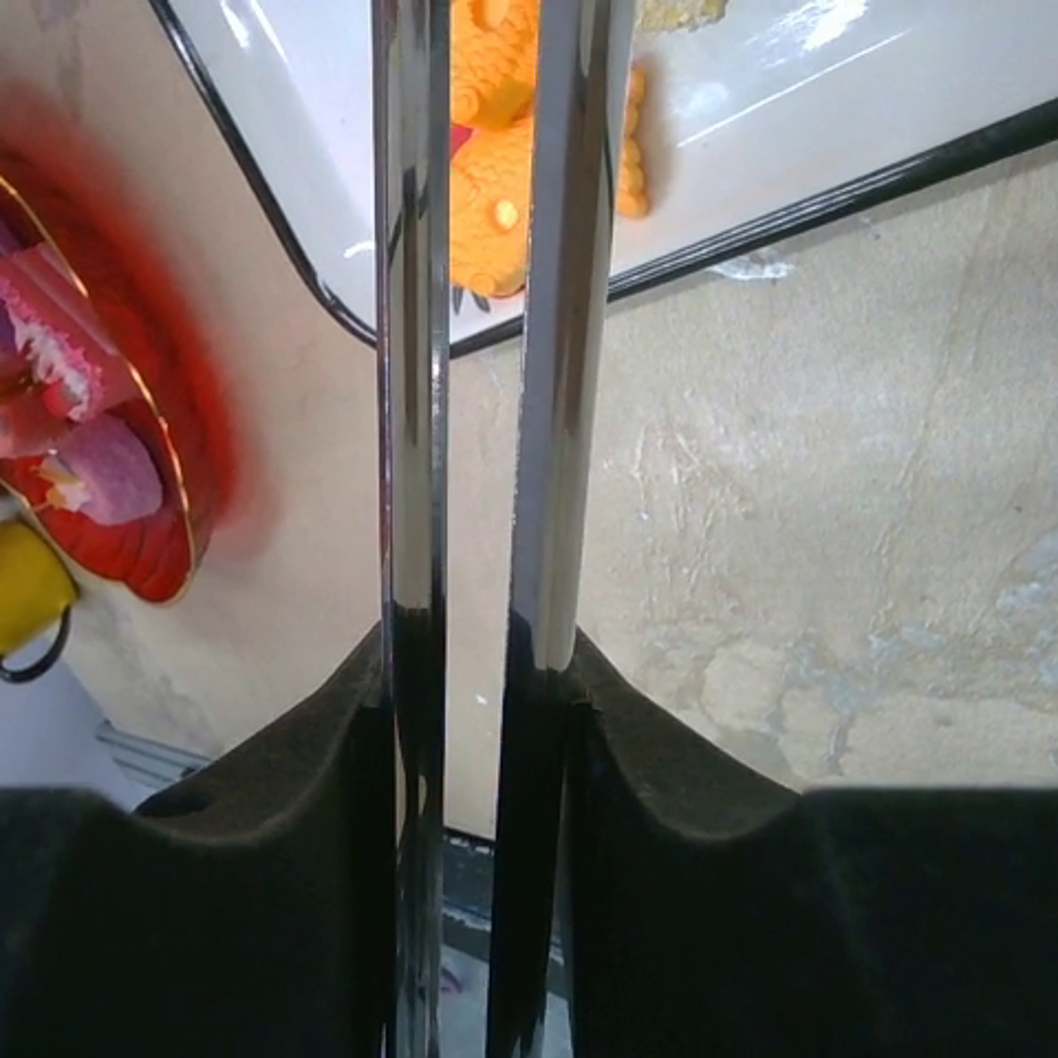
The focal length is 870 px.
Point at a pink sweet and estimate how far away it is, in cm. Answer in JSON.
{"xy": [82, 369], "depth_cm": 33.8}
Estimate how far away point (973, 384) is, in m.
0.173
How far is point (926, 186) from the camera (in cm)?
14.4
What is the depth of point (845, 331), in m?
0.184
